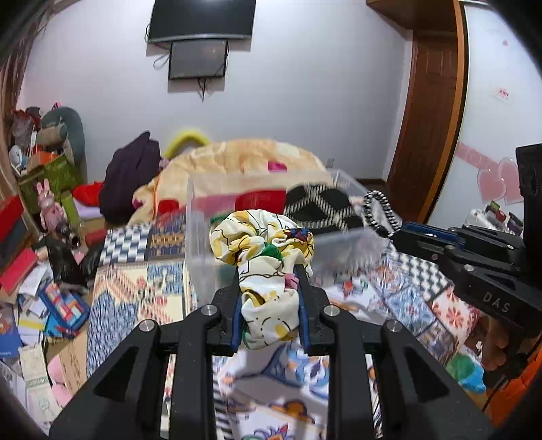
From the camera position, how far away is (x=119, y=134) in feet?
3.786

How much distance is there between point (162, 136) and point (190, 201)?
1.428m

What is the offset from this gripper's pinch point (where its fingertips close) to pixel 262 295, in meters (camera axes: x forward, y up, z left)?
(-0.042, 0.000, 0.004)

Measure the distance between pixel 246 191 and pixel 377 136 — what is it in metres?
2.177

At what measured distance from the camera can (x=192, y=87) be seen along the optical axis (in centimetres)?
118.7

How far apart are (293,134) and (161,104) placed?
1090mm

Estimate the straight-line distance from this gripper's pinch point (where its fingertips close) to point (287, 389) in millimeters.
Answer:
119

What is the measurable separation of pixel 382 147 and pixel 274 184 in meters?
2.266

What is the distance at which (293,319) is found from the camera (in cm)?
8.5

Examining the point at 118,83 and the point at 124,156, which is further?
the point at 118,83

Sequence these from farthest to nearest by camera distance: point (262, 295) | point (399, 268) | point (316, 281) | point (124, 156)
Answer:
point (124, 156) > point (399, 268) > point (316, 281) > point (262, 295)

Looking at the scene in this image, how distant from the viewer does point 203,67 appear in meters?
1.070

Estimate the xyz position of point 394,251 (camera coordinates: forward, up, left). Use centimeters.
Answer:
(30.0, -5.4, -20.4)

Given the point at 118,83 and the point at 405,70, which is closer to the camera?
the point at 118,83

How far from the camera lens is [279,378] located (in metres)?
0.147

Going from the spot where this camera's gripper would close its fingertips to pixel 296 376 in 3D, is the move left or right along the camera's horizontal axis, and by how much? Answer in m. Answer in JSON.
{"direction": "right", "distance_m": 0.023}

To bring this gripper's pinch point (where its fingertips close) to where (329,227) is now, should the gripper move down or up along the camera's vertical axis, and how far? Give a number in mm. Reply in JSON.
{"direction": "up", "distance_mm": 24}

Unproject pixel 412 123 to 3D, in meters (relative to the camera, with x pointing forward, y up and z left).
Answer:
(1.689, 1.023, -1.522)

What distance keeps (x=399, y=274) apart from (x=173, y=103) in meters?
1.585

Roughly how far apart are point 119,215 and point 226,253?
2.554ft

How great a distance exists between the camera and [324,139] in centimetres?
177.5

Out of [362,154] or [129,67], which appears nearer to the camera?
[129,67]

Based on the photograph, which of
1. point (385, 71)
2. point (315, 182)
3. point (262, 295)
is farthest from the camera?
point (385, 71)

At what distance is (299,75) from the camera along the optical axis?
1.360 metres

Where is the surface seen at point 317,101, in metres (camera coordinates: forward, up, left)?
(1.533, 0.996, -0.390)

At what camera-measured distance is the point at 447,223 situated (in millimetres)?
1032

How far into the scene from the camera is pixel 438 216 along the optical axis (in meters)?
1.110
